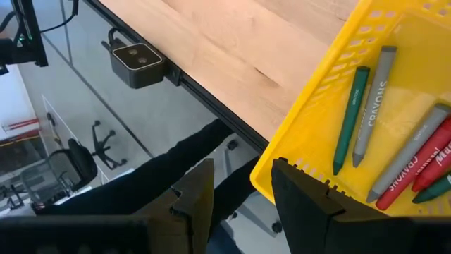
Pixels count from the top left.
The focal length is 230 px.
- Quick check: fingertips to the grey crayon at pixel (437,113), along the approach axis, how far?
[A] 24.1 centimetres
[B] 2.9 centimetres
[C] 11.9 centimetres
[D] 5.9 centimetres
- [B]
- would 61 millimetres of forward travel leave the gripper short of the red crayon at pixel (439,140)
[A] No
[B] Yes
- [A]
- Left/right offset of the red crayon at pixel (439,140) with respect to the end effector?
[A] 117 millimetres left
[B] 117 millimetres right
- [B]
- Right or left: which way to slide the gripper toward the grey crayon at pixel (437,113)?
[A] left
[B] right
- [B]
